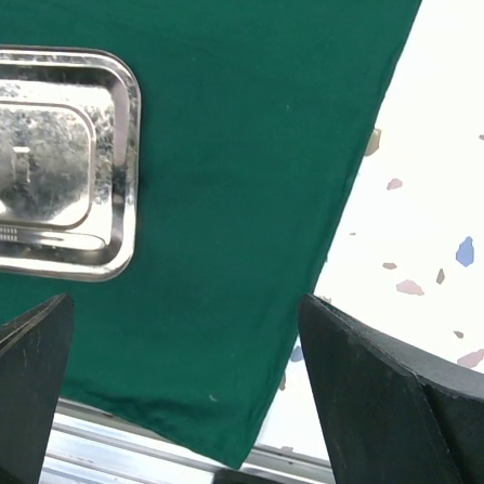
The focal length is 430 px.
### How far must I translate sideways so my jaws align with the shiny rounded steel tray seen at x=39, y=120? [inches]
Maybe 4.3 inches to the left.

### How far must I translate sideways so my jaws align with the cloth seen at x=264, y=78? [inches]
Maybe 2.1 inches to the right.

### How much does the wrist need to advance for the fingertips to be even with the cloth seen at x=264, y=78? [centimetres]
About 19.2 centimetres along the axis.

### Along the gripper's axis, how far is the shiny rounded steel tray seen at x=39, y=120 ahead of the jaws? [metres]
Estimated 0.193 metres.

